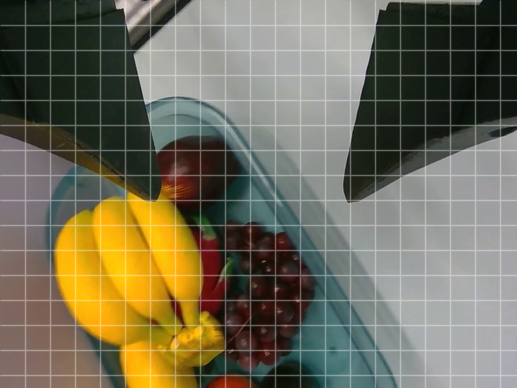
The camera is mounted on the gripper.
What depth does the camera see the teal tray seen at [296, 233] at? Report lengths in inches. 11.5
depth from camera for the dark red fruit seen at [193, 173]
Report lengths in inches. 11.9
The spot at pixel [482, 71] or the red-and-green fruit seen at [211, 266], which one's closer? spot at pixel [482, 71]
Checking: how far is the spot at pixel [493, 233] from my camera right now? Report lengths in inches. 11.9
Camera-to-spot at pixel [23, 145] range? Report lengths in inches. 14.7
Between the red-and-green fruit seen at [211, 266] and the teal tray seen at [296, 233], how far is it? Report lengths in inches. 3.4
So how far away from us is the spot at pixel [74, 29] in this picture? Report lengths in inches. 3.1
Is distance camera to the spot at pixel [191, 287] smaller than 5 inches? no
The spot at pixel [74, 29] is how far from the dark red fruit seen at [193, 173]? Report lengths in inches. 8.8
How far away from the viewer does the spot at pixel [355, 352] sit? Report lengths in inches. 12.9
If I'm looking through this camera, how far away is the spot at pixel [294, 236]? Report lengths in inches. 11.5
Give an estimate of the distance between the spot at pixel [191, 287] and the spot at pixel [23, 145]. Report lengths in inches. 10.8
